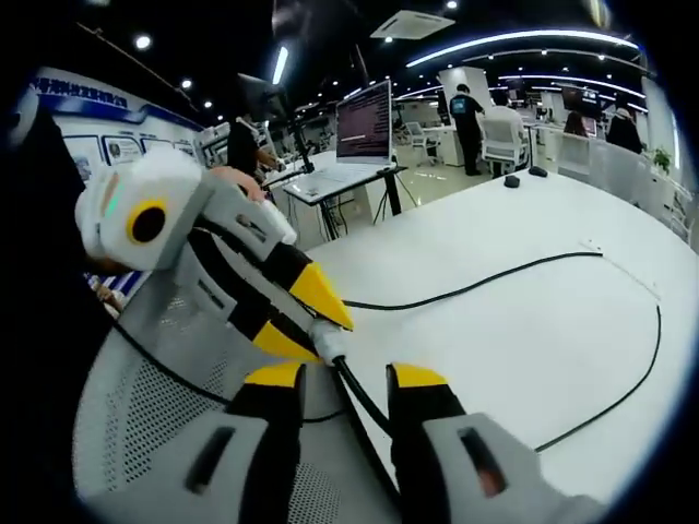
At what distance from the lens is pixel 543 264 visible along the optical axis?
0.325 meters

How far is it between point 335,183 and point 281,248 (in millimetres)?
489

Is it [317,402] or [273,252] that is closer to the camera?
[273,252]

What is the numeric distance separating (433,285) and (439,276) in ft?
0.085

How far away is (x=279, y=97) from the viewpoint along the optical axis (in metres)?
1.320

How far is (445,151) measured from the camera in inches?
137.46

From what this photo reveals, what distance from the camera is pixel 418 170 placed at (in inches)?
148.26

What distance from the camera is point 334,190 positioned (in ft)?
1.710

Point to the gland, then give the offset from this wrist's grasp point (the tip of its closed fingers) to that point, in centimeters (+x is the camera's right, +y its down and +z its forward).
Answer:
[329, 345], offset (-1.5, -1.6, 0.1)

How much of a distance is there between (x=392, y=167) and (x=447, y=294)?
0.372 meters

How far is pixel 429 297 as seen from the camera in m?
0.358

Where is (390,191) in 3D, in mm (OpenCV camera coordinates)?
(143, -256, 767)

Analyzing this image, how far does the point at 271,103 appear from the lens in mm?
1311

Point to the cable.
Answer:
[359, 396]

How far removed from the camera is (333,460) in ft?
0.609

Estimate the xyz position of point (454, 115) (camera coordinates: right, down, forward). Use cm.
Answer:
(149.0, -211.9, 250.7)

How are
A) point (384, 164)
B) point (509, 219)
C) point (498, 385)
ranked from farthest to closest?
point (384, 164), point (509, 219), point (498, 385)

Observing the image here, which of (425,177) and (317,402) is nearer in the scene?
(317,402)

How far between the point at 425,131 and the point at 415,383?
4.709 meters
